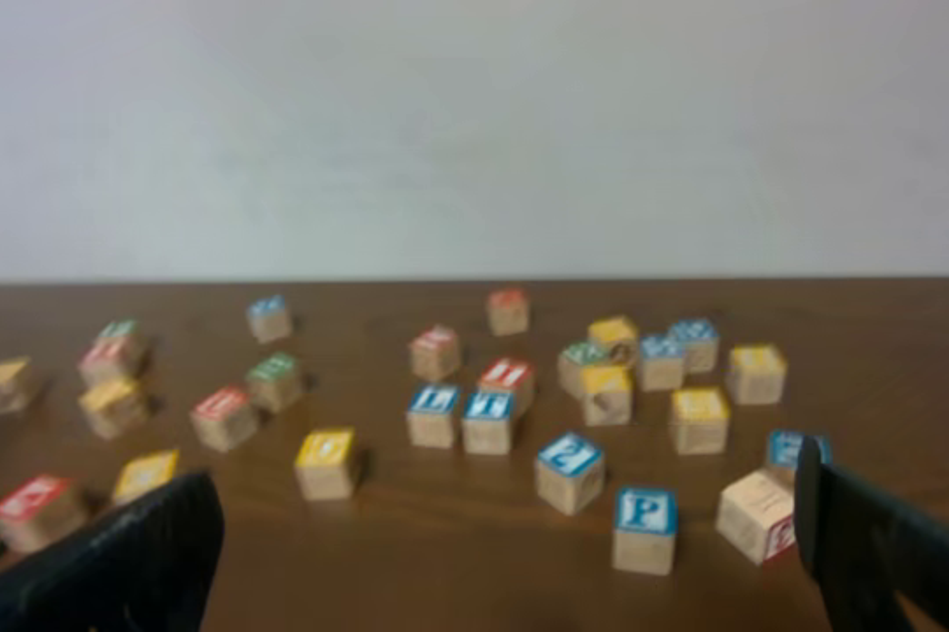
<question>Quick check: width of the yellow-faced cube @ (698, 420)?
(A) 34 millimetres
(B) 22 millimetres
(C) 9 millimetres
(D) 14 millimetres</question>
<answer>A</answer>
<question>Is the picture cube @ (758, 502) or is the red-faced cube @ (507, 378) the farther one from the camera?
(A) the red-faced cube
(B) the picture cube</question>
<answer>A</answer>
